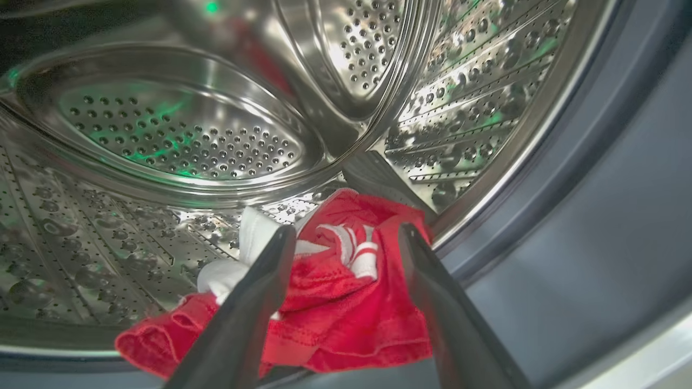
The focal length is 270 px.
[request] how far away is the clothes at 351,308 from the seal at 594,195
Report lengths in meters.
[reply] 0.109 meters
[request] how far away is the spot at 200,92 from the spot at 547,203
Report lengths in meters.
[reply] 0.362 meters
[request] how far away is the spot at 74,34 from the spot at 638,249
Report lengths in meters.
[reply] 0.437 meters
[request] how far away is the spot at 332,89 from the spot at 288,32
Report lengths in meters.
[reply] 0.081 meters
[request] Has the seal at 594,195 got more than 0.044 meters of space between it and the camera? (Y/N)
[reply] Y
[request] Give me the depth of the clothes at 351,308. Report lengths in meters.
[reply] 0.119 meters
[request] Out of the spot at 547,203 and the spot at 288,32, which is closer in?
[reply] The spot at 547,203
[request] Is the separation between the spot at 638,249 and the camera under 0.2 meters? (Y/N)
[reply] Y
